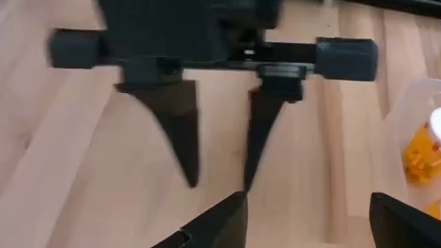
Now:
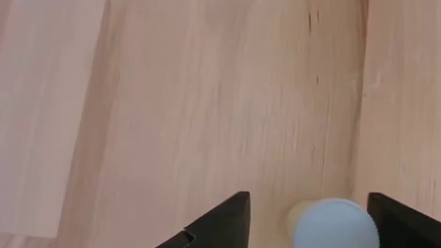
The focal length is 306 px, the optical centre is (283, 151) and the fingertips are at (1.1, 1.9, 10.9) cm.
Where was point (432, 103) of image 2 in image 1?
[287, 227]
